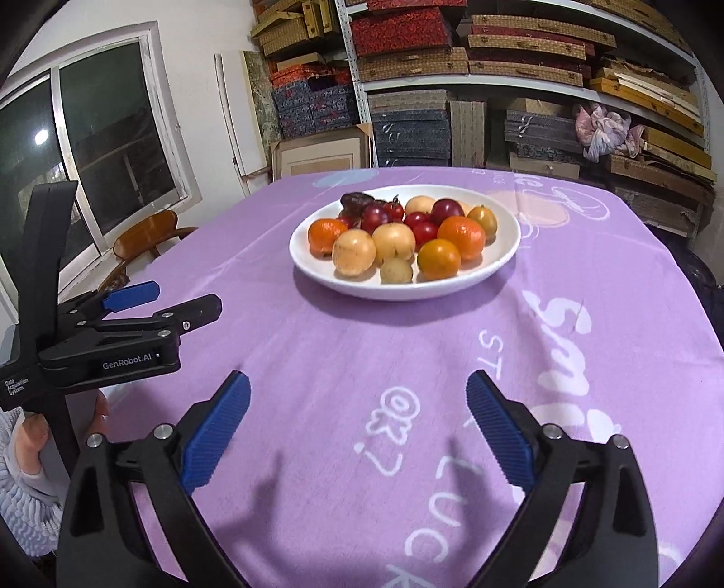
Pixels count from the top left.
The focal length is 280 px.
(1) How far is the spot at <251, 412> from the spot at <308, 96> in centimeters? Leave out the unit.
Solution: 169.3
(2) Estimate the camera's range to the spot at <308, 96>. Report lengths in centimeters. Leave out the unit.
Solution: 129.4
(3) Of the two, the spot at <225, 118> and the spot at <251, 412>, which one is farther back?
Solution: spot at <225, 118>
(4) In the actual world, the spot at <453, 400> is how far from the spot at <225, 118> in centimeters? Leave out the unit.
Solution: 168.7
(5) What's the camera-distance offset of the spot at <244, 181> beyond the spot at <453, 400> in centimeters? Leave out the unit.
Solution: 127.9
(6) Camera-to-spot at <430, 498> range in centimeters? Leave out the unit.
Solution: 11.7
